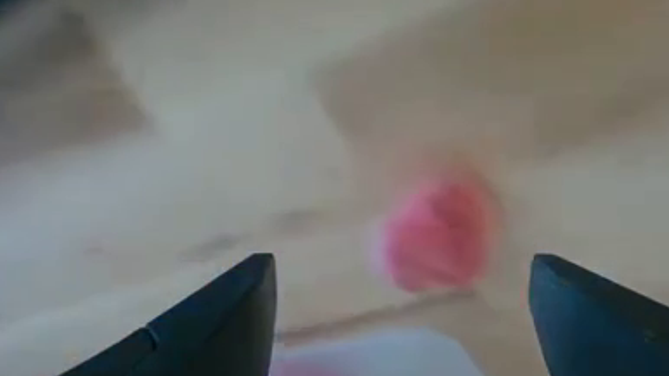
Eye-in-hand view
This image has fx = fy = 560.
**Question:** depth of pixel (101, 213) relative to pixel (522, 56), how much more
Answer in a sentence.
**Answer:** Pixel (101, 213) is 0.082 meters farther back.

**Question:** hey which is further back, pixel (262, 302) or pixel (434, 77)
Answer in a sentence.
**Answer:** Pixel (434, 77) is deeper.

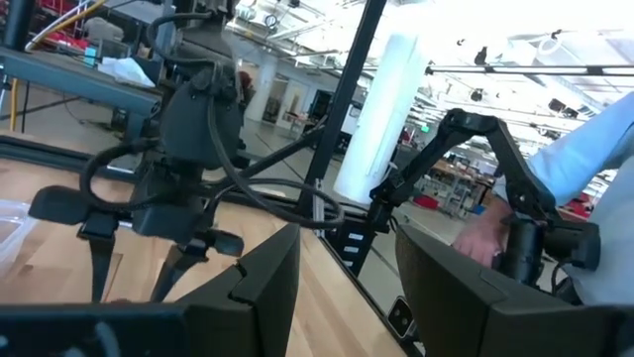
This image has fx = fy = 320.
**Question:** depth of pixel (378, 125) relative to pixel (24, 148), how much more
Answer in a sentence.
**Answer:** Pixel (378, 125) is 3.026 meters farther back.

**Question:** hey which is further back, pixel (383, 134) or pixel (501, 85)
Answer in a sentence.
**Answer:** Pixel (501, 85) is deeper.

